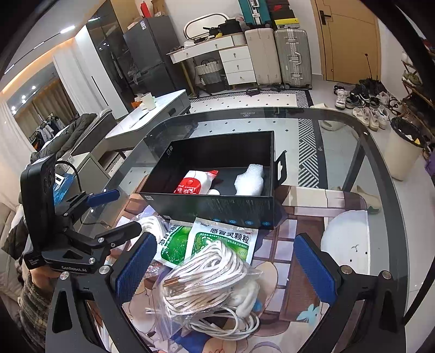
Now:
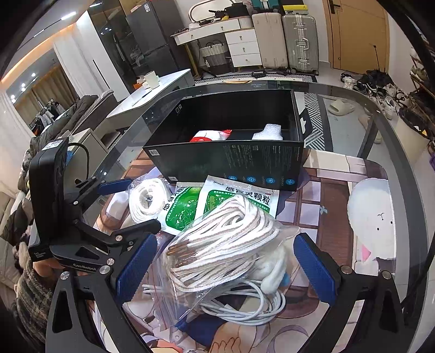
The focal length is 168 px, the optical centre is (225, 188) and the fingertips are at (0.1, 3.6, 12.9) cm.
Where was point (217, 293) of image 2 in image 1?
[202, 315]
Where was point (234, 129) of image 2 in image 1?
[221, 167]
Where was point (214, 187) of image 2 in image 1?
[201, 230]
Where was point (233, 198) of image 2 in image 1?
[214, 243]
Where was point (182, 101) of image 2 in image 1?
[173, 143]
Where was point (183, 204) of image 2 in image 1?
[176, 242]
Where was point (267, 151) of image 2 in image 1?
[242, 204]
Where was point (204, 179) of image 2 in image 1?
[193, 220]
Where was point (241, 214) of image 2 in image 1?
[219, 257]
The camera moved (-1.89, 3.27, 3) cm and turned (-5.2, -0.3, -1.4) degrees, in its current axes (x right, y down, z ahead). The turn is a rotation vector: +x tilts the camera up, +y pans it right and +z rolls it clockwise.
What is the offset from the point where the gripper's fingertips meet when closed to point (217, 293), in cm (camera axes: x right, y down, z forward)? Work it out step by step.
Match in image 1: (202, 315)
Lens distortion: too large to triangulate
Estimated depth ≈ 11.7 cm
Right of the camera ≈ -0.7 cm
Down from the camera ≈ 8.6 cm
Offset = (right, down, depth) - fingertips = (-0.7, 8.6, 11.7) - (0.1, 3.6, 12.9) = (-0.8, 5.0, -1.2) cm
Between the fingers? no
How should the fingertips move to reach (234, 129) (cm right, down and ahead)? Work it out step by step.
Match in image 1: (221, 167)
Lens distortion: too large to triangulate
Estimated depth ≈ 26.1 cm
Right of the camera ≈ 1.4 cm
Down from the camera ≈ -9.6 cm
Offset = (right, down, depth) - fingertips = (1.4, -9.6, 26.1) - (0.1, 3.6, 12.9) = (1.3, -13.2, 13.2) cm
Between the fingers? no
